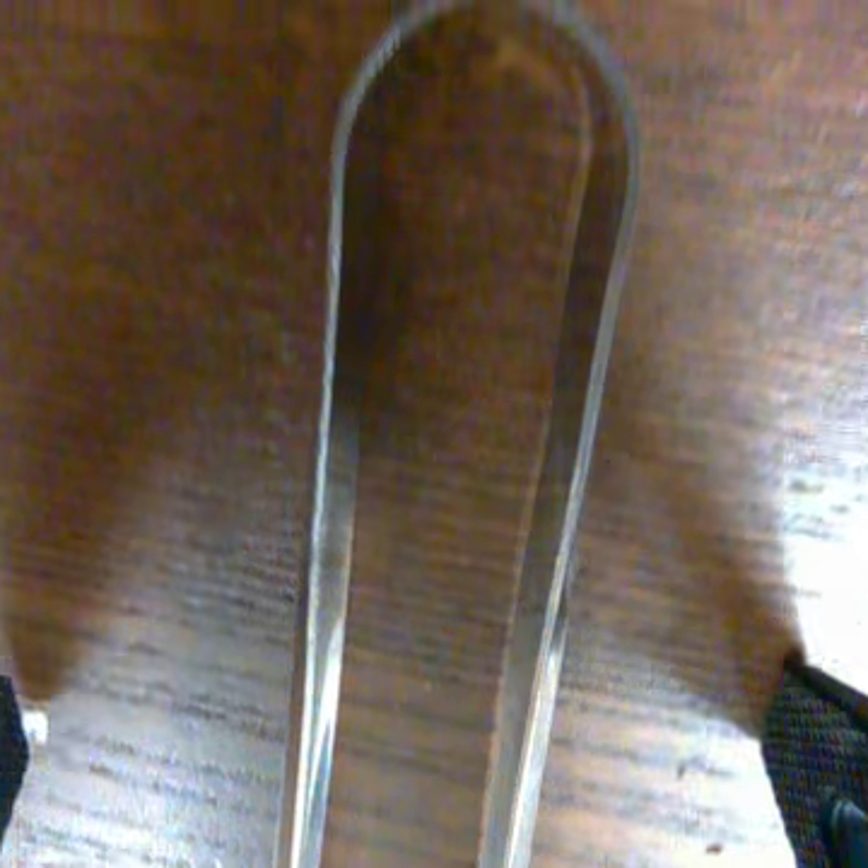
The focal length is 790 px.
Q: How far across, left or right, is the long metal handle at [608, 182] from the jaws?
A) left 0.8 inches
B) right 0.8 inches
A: B)
